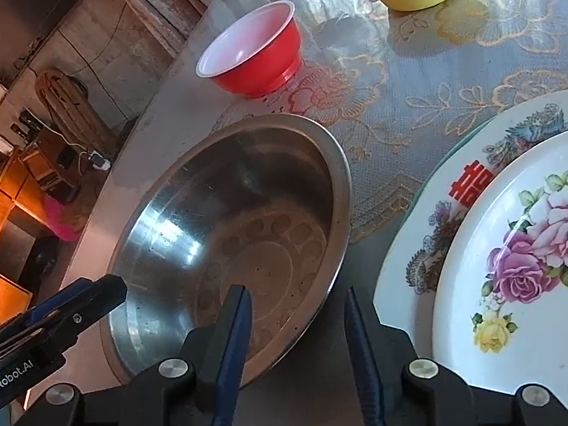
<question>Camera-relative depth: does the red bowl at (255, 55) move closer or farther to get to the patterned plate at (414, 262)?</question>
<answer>closer</answer>
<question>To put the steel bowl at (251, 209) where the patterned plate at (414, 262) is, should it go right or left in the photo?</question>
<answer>right</answer>
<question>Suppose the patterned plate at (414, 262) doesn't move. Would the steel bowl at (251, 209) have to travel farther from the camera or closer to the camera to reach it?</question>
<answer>closer</answer>
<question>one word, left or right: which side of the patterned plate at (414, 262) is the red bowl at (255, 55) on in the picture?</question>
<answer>left</answer>
